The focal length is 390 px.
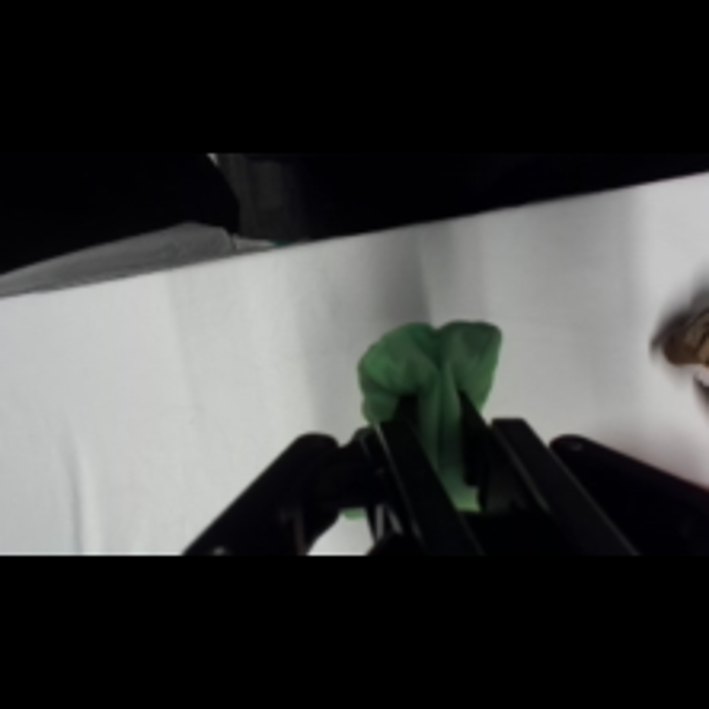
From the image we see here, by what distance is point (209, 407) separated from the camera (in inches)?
13.44

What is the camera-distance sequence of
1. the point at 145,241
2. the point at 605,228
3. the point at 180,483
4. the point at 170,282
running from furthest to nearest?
1. the point at 145,241
2. the point at 180,483
3. the point at 170,282
4. the point at 605,228

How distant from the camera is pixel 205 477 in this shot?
0.35m

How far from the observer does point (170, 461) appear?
35.3 cm

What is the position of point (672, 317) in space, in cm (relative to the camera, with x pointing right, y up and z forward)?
(24.4, 2.8, 29.6)

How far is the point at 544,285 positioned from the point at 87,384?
40.0cm

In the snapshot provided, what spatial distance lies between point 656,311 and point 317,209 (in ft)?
3.23

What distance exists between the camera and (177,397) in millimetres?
343

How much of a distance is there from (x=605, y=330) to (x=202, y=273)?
327mm

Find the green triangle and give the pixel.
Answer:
(429, 381)

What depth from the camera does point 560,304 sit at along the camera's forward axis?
11.90 inches

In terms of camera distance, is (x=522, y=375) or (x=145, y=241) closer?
(x=522, y=375)

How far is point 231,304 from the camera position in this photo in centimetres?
32.6

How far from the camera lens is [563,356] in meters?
0.31

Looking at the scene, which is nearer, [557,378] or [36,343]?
[557,378]

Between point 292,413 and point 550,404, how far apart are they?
215 mm

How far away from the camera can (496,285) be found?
305 mm

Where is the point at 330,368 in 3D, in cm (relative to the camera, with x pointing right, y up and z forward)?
(-2.0, -1.2, 32.6)
